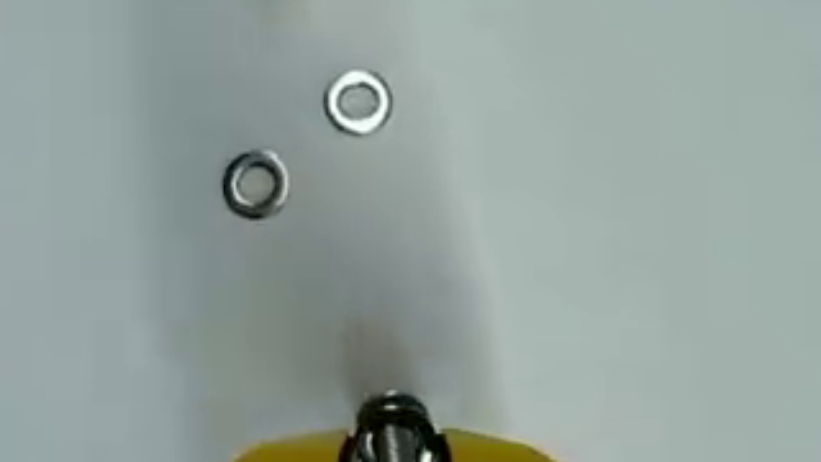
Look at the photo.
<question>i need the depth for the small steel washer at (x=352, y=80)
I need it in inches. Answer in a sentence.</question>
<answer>The depth of the small steel washer at (x=352, y=80) is 6 inches.</answer>
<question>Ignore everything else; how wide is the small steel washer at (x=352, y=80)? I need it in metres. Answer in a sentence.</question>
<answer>For the small steel washer at (x=352, y=80), the width is 0.02 metres.</answer>
